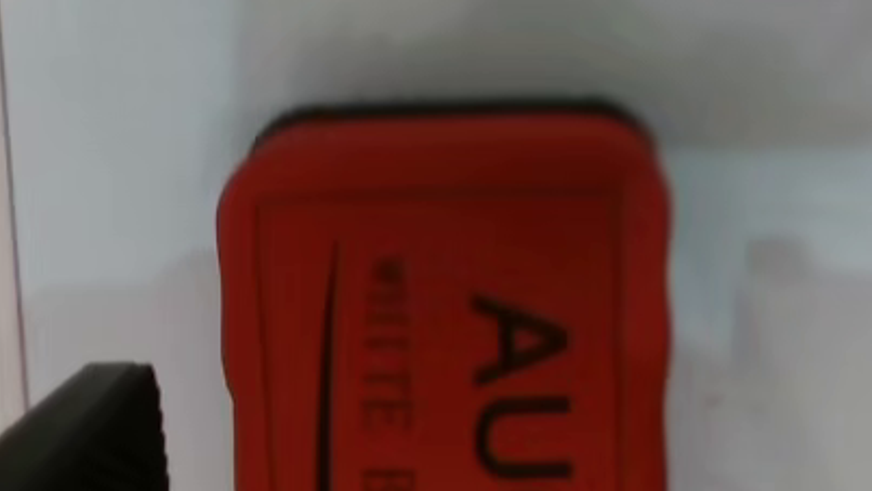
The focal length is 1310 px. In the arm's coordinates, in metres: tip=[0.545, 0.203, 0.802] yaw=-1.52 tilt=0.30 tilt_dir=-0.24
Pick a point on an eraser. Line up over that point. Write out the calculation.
Eraser: pixel (457, 351)
Spot straight below the gripper: (515, 298)
Offset right in the picture: about -0.006 m
Offset up in the picture: about -0.007 m
Picture right, in the arm's axes = (cos(yaw), sin(yaw)) = (cos(-1.52), sin(-1.52)) = (0.051, -0.999)
Picture up, in the arm's axes = (-sin(yaw), cos(yaw)) = (0.999, 0.051)
Move = offset right * picture right + offset up * picture up = -0.006 * (0.051, -0.999) + (-0.007) * (0.999, 0.051) = (-0.007, 0.006) m
New position = tip + move = (0.545, 0.203) + (-0.007, 0.006) = (0.538, 0.209) m
Distance to move = sqrt((-0.007)^2 + 0.006^2) = 0.009 m
Lined up to begin with (within 0.02 m)? 0.009 < 0.02, so yes
